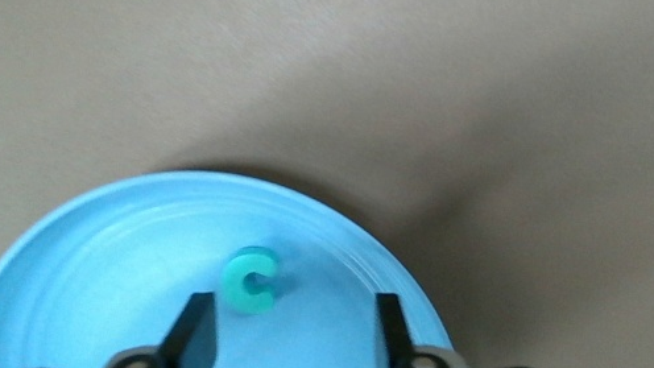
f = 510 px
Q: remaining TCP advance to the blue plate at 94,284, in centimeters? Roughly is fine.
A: 4
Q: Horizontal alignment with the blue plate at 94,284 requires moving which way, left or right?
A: left
